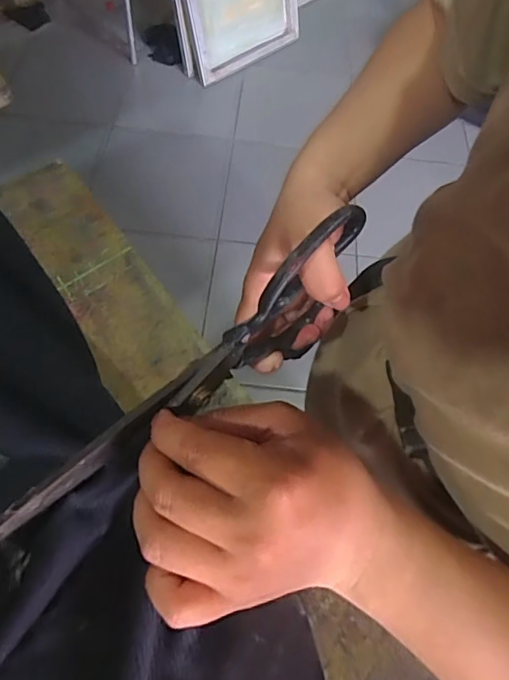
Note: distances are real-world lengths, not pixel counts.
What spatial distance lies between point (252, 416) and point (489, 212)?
0.463ft

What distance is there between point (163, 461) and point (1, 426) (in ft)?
0.339

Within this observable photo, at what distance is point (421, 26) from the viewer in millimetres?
296

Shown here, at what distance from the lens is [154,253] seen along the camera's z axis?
1252 mm

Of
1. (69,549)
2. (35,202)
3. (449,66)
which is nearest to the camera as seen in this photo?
(69,549)

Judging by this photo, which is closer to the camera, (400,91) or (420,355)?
(420,355)

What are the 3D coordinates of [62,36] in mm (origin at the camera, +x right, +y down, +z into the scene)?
(-684, -1083, 1541)

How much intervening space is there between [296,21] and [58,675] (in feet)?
6.757

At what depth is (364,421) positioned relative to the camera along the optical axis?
0.333 metres

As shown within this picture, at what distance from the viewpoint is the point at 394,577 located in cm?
23.1

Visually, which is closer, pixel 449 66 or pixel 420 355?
pixel 420 355

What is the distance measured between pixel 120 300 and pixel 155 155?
4.359ft

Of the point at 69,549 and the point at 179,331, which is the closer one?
the point at 69,549

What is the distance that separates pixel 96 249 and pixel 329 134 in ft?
0.553

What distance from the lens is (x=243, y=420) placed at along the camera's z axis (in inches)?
9.55

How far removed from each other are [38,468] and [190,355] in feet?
0.301

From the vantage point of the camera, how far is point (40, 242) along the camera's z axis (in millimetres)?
315

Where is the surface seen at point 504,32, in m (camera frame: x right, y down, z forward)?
(0.147, -0.180, 0.246)

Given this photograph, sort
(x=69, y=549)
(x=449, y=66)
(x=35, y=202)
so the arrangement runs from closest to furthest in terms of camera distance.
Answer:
1. (x=69, y=549)
2. (x=449, y=66)
3. (x=35, y=202)

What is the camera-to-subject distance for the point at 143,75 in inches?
61.76

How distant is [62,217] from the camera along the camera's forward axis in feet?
1.053

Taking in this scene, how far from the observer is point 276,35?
168.3cm

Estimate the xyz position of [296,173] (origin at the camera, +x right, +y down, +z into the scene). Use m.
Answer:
(0.027, -0.106, 0.289)
